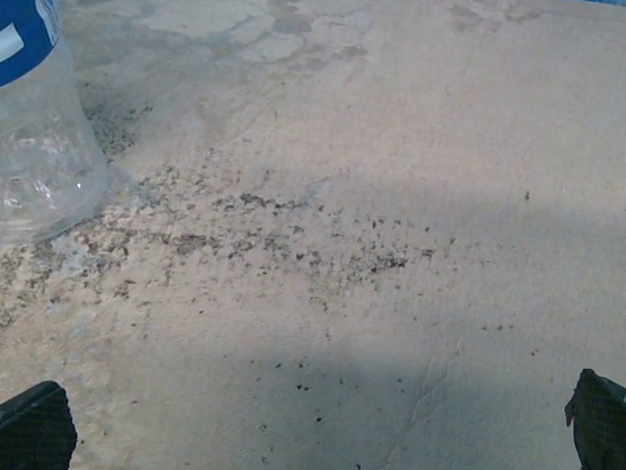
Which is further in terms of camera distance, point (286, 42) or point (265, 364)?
point (286, 42)

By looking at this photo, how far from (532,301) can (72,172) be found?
7.54 inches

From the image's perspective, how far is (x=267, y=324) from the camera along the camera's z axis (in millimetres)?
192

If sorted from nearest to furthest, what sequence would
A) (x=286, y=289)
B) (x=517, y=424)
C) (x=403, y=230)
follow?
(x=517, y=424)
(x=286, y=289)
(x=403, y=230)

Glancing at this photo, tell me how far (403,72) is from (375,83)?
0.073 ft

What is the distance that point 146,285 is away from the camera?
19.7 centimetres

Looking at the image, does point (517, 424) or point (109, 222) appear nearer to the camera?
point (517, 424)

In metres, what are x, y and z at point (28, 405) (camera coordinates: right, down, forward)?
(-0.046, 0.028, 0.083)

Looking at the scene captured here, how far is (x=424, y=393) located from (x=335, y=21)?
0.822 feet

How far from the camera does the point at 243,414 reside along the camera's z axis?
17.0 centimetres

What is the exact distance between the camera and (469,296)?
8.24 inches

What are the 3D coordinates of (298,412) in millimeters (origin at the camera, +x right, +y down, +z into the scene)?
(-5, 60, 173)

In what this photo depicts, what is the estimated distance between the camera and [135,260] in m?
0.204

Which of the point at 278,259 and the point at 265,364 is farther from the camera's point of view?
the point at 278,259

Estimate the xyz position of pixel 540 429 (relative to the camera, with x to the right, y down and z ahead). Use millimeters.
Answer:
(78, 67, 177)

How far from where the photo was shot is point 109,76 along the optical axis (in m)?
0.276

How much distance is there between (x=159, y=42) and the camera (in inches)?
11.84

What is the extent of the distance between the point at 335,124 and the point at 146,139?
0.096m

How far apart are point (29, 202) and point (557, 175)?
24.2 cm

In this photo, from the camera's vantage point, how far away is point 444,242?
0.226m

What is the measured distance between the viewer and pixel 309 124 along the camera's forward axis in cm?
26.8

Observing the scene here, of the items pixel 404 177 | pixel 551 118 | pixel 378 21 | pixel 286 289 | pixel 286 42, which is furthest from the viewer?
pixel 378 21

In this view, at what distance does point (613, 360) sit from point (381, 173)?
12.5 cm
